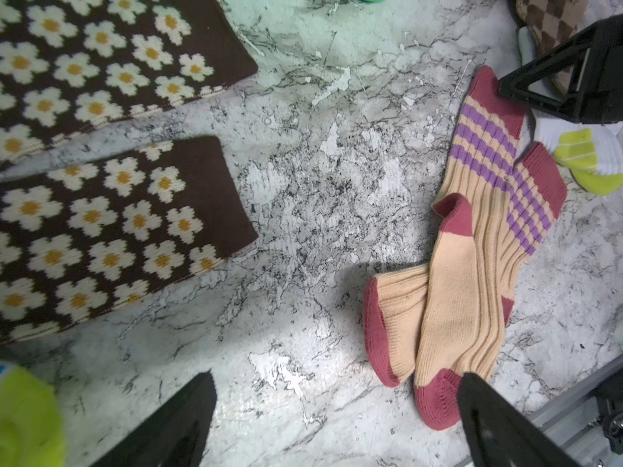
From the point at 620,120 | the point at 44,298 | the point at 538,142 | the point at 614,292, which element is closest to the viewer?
the point at 44,298

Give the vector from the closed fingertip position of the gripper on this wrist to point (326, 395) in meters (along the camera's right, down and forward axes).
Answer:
(0.003, 0.054, 0.086)

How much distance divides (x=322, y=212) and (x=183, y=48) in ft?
0.43

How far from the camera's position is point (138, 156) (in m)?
0.16

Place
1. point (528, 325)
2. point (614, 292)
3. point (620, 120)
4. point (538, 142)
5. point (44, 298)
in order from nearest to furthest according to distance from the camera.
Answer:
point (44, 298) < point (620, 120) < point (528, 325) < point (538, 142) < point (614, 292)

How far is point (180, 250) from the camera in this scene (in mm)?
160

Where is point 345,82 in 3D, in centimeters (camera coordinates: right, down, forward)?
(2.8, -11.3, 20.9)

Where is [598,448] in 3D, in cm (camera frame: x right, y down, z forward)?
(31.5, 22.1, 25.7)

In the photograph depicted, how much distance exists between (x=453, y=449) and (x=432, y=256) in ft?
0.50

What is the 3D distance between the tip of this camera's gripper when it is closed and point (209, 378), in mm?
43

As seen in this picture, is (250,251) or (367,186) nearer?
(250,251)

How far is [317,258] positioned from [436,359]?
12.2cm

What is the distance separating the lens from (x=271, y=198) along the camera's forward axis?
0.18 metres

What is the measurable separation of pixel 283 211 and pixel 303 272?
1.68 inches

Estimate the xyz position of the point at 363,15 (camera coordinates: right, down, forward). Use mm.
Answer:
(45, -173, 221)

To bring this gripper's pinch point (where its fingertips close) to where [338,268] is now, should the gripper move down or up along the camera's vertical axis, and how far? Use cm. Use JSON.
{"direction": "up", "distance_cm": 2.7}

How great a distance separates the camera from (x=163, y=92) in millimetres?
162

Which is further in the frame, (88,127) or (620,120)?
(620,120)

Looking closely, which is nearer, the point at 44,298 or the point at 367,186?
the point at 44,298

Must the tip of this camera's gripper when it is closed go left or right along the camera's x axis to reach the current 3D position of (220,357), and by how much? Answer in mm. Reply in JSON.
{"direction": "left", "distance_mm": 63}

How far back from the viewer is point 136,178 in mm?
157

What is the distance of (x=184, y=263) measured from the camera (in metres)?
0.16

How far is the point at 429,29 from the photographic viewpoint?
0.24 m

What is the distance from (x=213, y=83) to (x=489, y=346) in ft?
0.93

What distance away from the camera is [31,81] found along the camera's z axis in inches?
5.79

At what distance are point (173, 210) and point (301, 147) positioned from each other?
0.304ft

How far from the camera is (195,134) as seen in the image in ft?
0.57
